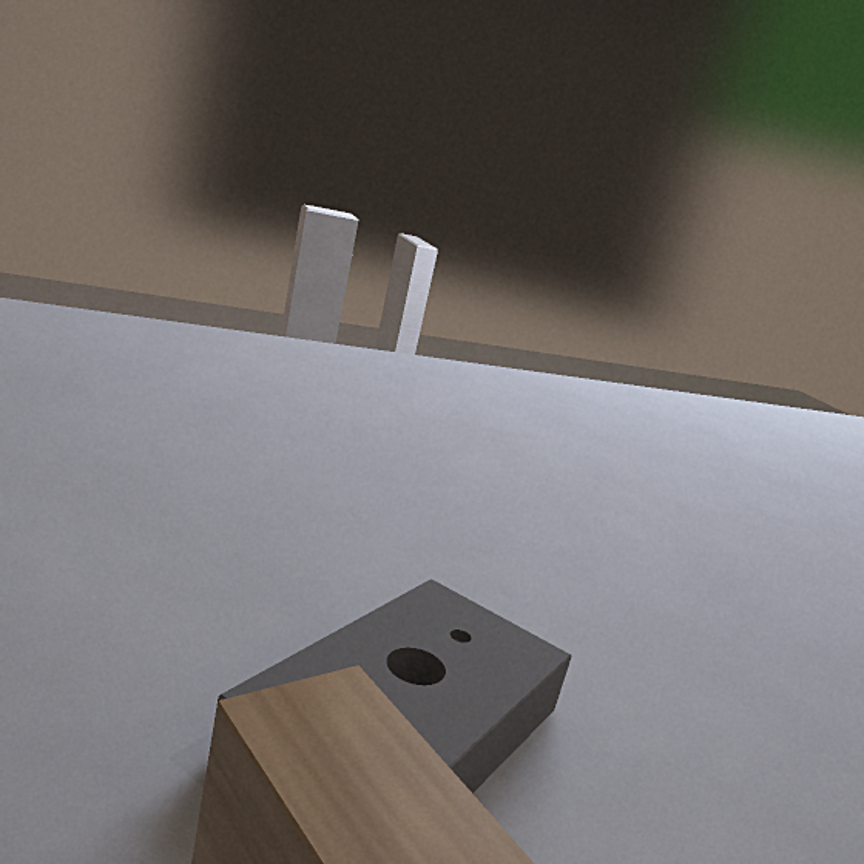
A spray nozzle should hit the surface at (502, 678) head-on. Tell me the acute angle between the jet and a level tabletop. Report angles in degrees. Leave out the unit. 90
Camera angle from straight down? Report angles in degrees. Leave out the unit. 71
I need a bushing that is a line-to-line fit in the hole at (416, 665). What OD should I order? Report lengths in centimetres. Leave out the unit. 1.9
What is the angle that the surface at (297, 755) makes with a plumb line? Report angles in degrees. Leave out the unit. 90
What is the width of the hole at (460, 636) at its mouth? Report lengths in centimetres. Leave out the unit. 0.7
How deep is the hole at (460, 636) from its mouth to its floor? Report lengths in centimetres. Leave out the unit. 0.4
